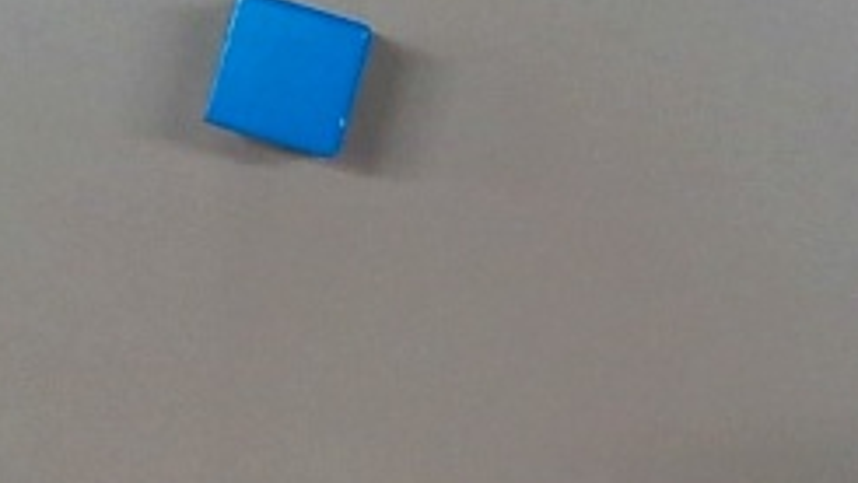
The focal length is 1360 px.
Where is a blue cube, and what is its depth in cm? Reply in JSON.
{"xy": [288, 71], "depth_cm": 48.8}
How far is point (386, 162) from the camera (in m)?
0.54
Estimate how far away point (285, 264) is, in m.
0.55
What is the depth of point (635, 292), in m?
0.55
